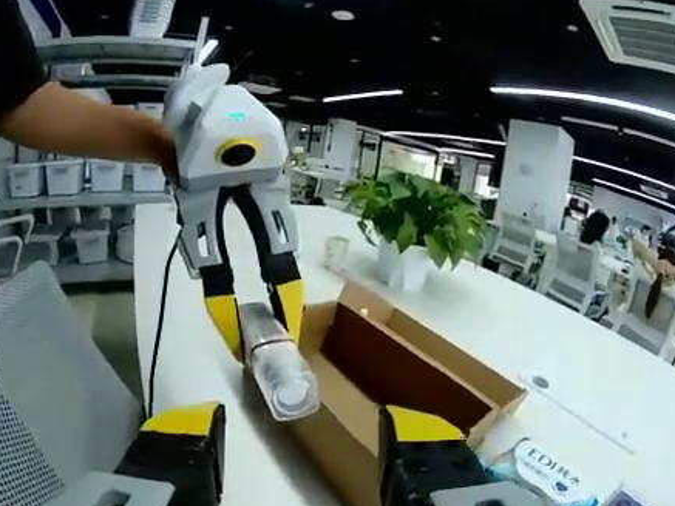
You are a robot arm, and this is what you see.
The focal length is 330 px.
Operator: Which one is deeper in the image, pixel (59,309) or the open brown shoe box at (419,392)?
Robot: Looks like the open brown shoe box at (419,392).
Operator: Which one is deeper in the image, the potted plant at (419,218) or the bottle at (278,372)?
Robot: Looks like the potted plant.
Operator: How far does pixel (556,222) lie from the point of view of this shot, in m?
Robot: 4.779 meters from the camera.
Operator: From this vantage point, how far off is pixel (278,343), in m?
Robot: Depth: 0.183 meters.
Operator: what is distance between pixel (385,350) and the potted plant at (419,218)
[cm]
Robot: Around 42.3 centimeters.
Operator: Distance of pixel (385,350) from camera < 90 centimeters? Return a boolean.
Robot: True
